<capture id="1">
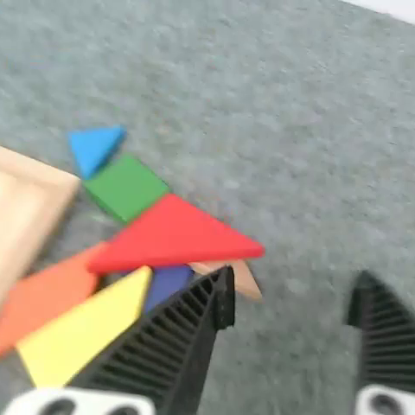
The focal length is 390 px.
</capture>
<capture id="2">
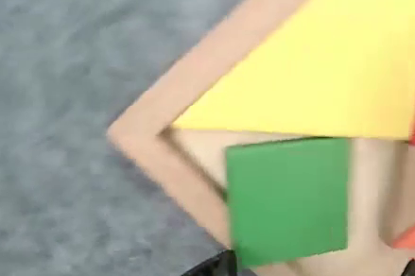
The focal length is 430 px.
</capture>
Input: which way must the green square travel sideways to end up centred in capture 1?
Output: right
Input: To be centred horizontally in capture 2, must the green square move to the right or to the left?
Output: left
